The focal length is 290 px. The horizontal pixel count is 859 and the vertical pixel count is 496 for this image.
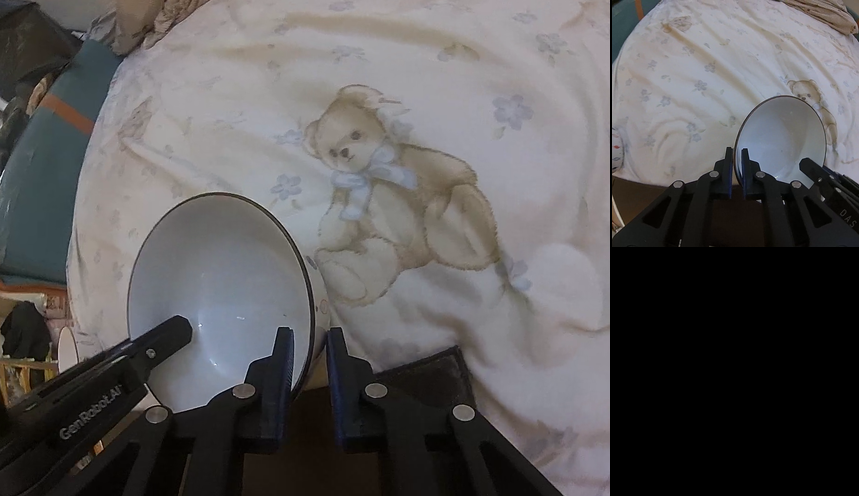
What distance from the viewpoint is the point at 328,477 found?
13.0cm

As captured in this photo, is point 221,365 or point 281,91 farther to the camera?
point 281,91

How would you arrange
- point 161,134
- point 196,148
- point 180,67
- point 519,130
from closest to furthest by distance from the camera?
point 519,130, point 196,148, point 161,134, point 180,67

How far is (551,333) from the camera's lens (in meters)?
0.086

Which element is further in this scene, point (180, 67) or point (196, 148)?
point (180, 67)

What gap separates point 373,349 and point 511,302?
2.90 inches

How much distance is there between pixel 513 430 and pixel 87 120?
937mm

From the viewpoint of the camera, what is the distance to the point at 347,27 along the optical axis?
6.82 inches

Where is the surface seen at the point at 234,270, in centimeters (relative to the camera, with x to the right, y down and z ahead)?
(-4.0, 1.2, 16.2)

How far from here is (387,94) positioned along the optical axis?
0.472 feet

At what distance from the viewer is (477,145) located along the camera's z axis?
11.3cm

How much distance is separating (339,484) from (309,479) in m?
0.021

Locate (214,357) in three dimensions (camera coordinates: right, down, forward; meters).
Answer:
(-0.056, 0.067, 0.163)

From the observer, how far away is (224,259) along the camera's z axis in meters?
0.161

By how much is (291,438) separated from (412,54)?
25.1 cm

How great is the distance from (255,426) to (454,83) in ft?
0.592

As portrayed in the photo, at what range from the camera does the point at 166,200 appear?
268mm

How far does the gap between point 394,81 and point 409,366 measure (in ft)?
0.518

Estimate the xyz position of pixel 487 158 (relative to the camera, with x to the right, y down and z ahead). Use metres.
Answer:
(0.084, -0.042, 0.109)

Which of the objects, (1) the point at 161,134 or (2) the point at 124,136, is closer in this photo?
(1) the point at 161,134

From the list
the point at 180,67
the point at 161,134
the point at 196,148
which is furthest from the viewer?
the point at 180,67

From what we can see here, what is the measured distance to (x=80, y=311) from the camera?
0.346 m

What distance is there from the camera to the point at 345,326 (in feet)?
0.496
